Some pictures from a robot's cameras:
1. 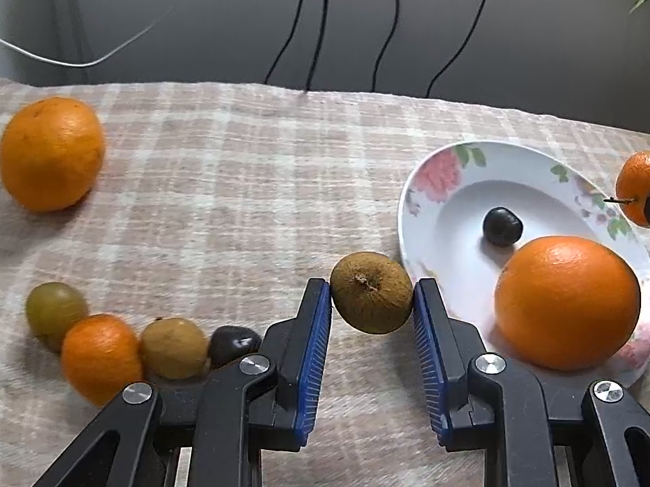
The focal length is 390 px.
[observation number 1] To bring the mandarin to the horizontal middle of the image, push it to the right.
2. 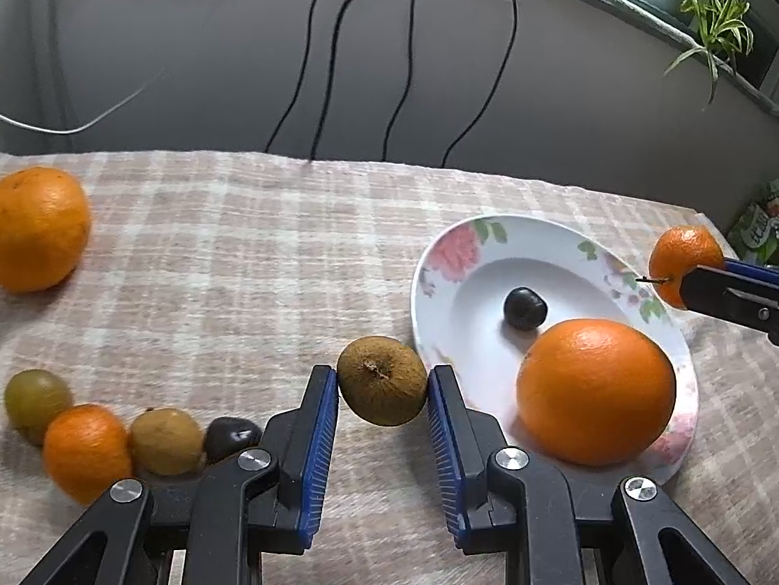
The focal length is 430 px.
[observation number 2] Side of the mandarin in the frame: left.
